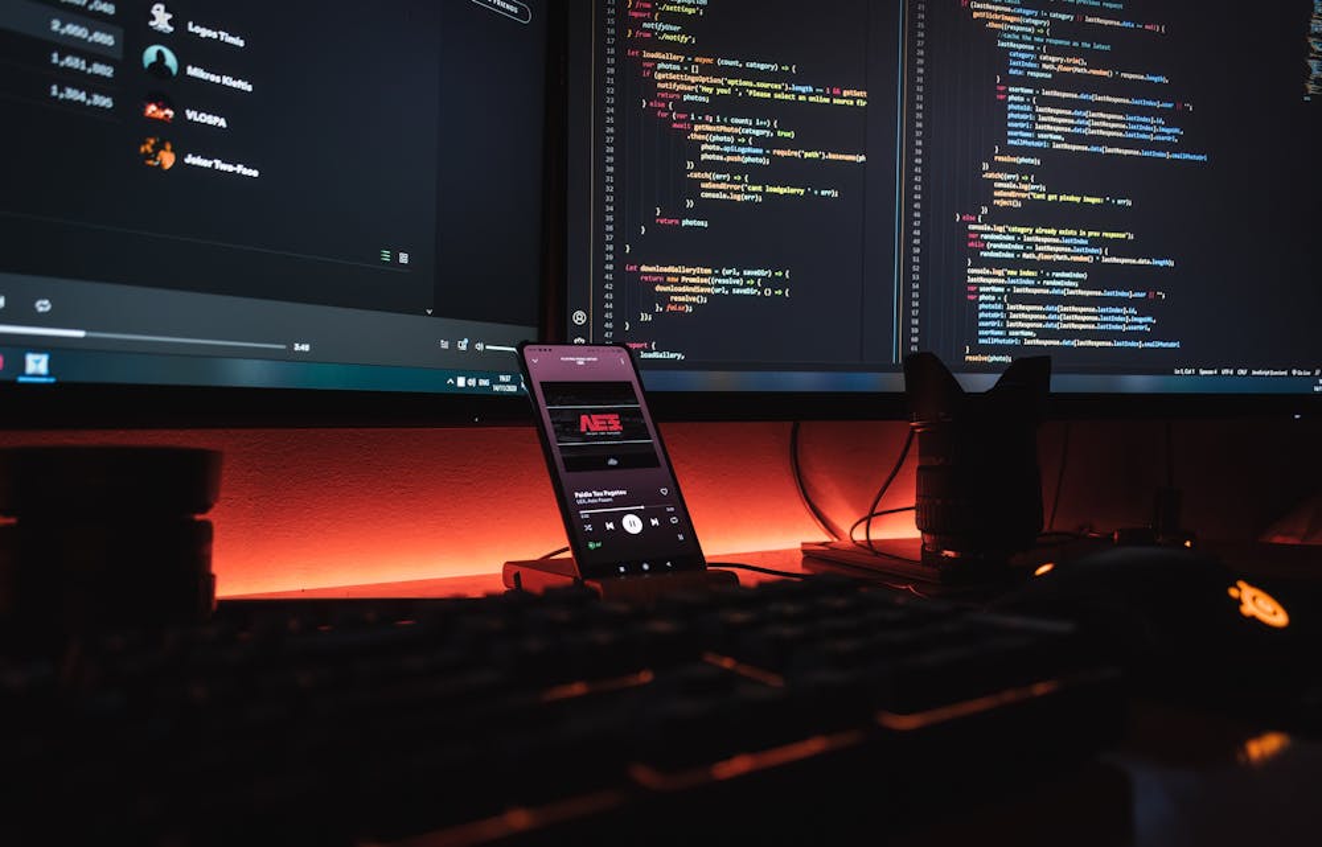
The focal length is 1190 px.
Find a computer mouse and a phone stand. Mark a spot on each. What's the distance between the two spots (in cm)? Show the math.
Computer mouse: at (1181, 621), depth: about 48.2 cm
Phone stand: at (612, 584), depth: about 60.3 cm
Offset in the image plane: about 23.6 cm
Depth offset = 60.3 - 48.2 = 12.1 cm
Straight-line distance = sqrt(offset in the image plane^2 + depth offset^2) = sqrt(23.6^2 + 12.1^2) = 26.5 cm
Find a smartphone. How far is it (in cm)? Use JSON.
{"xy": [608, 461], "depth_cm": 65.7}
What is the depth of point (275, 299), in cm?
60.4
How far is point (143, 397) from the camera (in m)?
0.561
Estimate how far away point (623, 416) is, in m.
0.673
